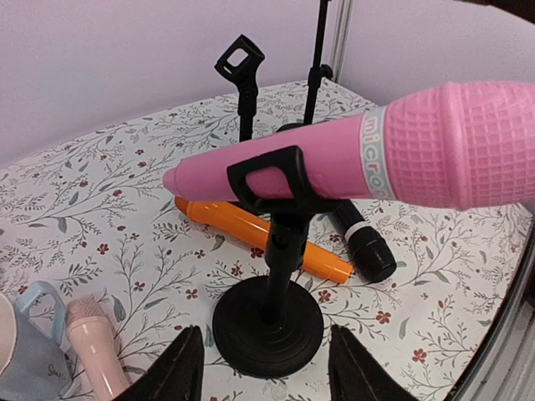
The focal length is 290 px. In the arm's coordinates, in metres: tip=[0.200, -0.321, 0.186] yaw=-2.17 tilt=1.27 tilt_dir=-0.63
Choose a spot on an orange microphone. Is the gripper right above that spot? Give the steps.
Orange microphone: at (223, 216)
Where the gripper would land: (245, 398)
Gap right in the picture ≈ -0.035 m
Gap up in the picture ≈ 0.197 m
Picture right, in the arm's axes = (cos(yaw), sin(yaw)) = (cos(-2.17), sin(-2.17)) = (-0.564, -0.826)
Picture up, in the arm's axes = (-sin(yaw), cos(yaw)) = (0.826, -0.564)
Move = gap right × picture right + gap up × picture up = -0.035 × (-0.564, -0.826) + 0.197 × (0.826, -0.564) = (0.182, -0.082) m
Goal = tip + move = (0.200, -0.321) + (0.182, -0.082) = (0.382, -0.403) m
Distance to move = √(0.182² + (-0.082)²) = 0.200 m
Lined up (within 0.02 m)? 0.200 ≥ 0.02, so no
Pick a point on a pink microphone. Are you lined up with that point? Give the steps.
Pink microphone: at (89, 330)
Where the gripper would land: (245, 398)
Gap right in the picture ≈ -0.145 m
Gap up in the picture ≈ 0.034 m
Picture right, in the arm's axes = (cos(yaw), sin(yaw)) = (cos(-2.17), sin(-2.17)) = (-0.564, -0.826)
Picture up, in the arm's axes = (-sin(yaw), cos(yaw)) = (0.826, -0.564)
Move = gap right × picture right + gap up × picture up = -0.145 × (-0.564, -0.826) + 0.034 × (0.826, -0.564) = (0.110, 0.101) m
Goal = tip + move = (0.200, -0.321) + (0.110, 0.101) = (0.310, -0.220) m
Distance to move = √(0.110² + 0.101²) = 0.149 m
Lined up (within 0.02 m)? 0.149 ≥ 0.02, so no
